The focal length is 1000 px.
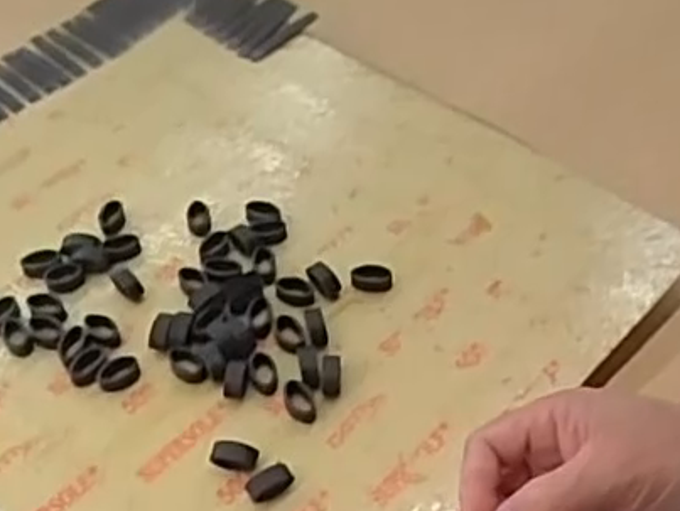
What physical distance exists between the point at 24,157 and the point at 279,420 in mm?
268

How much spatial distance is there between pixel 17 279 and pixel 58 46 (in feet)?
0.760

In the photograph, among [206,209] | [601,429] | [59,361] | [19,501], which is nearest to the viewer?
[601,429]

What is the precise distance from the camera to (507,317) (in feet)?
1.750

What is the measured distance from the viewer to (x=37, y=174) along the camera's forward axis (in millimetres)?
632

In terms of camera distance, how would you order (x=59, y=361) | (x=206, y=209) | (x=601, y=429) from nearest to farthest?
(x=601, y=429), (x=59, y=361), (x=206, y=209)

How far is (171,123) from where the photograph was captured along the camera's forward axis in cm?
66.1

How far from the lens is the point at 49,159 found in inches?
25.13

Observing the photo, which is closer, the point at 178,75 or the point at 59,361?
the point at 59,361

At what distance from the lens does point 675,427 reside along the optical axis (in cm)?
40.9

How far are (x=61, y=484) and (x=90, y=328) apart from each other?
0.290 feet

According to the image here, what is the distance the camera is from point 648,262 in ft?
1.808

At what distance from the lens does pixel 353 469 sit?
478 millimetres

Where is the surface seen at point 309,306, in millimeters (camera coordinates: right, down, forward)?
(-16, 28, 544)

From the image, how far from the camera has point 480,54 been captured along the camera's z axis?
77.0cm

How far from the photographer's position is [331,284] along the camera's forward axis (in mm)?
546

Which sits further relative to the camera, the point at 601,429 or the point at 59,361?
the point at 59,361

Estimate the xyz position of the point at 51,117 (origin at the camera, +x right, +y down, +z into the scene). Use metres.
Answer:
(-0.191, -0.091, 0.672)

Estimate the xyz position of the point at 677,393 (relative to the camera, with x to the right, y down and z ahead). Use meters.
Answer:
(0.172, 0.071, 0.505)

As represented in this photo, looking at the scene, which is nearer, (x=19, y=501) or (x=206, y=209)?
(x=19, y=501)

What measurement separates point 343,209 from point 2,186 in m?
0.214

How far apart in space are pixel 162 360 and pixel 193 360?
0.016 meters

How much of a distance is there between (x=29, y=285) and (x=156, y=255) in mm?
70
